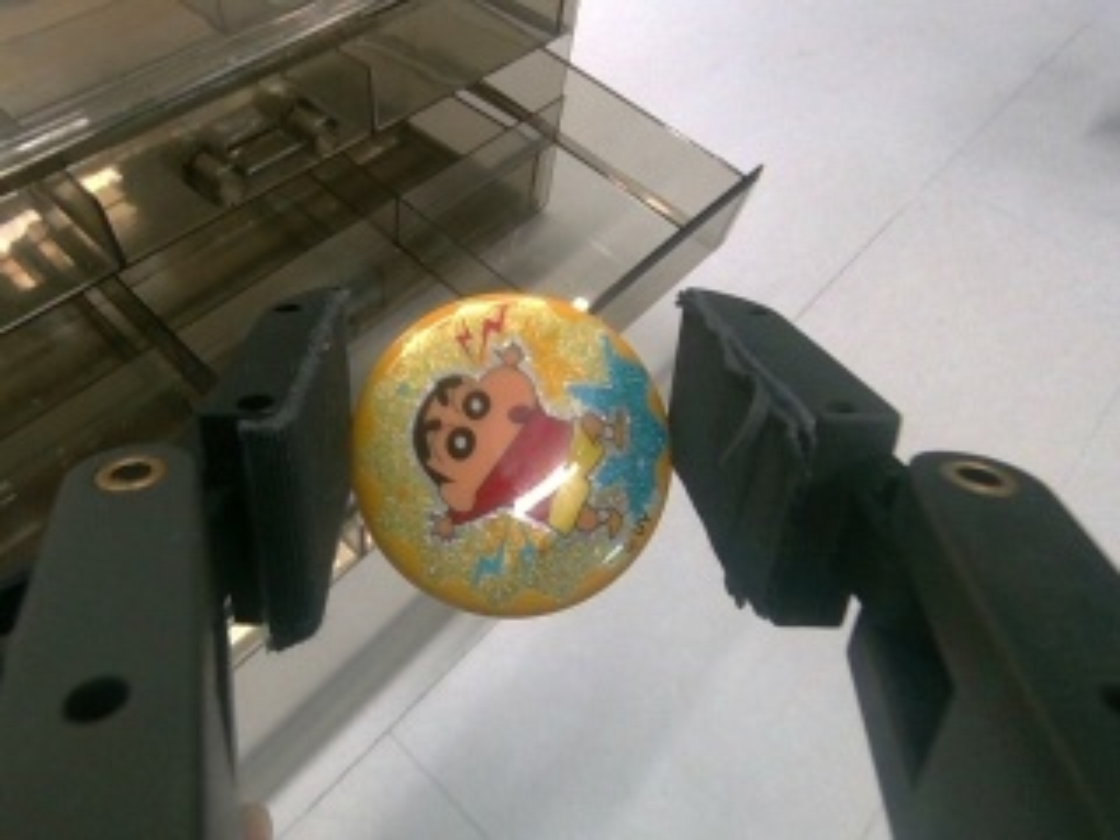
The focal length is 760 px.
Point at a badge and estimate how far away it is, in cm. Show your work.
Position in the image: (509, 421)
Edges: (512, 295), (512, 614)
Size in pixels = 614 - 295 = 319 px
Real size ≈ 4.3 cm
Distance = focal length × real size / size in pixels = 760 × 4.3 / 319 = 10.2 cm
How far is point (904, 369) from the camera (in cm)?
25.0
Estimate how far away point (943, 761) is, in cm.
6.1
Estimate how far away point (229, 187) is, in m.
0.155
